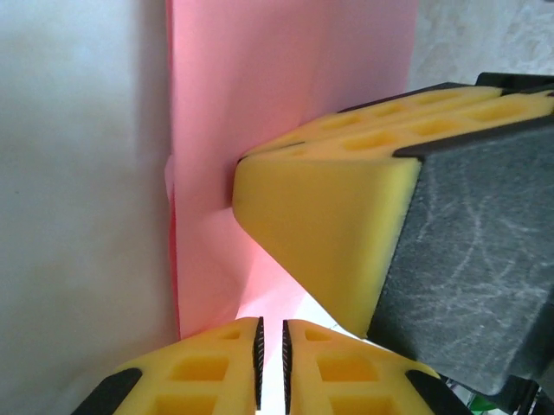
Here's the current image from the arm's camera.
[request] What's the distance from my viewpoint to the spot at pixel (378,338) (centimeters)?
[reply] 6.3
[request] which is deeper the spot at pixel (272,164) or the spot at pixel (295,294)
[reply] spot at pixel (295,294)
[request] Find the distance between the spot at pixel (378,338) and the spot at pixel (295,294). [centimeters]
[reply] 5.9
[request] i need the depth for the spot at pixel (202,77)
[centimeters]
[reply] 7.0
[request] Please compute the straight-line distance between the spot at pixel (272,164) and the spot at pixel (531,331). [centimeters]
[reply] 5.7
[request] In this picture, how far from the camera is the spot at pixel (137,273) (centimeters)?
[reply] 7.4
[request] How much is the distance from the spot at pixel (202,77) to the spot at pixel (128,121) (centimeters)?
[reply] 1.8
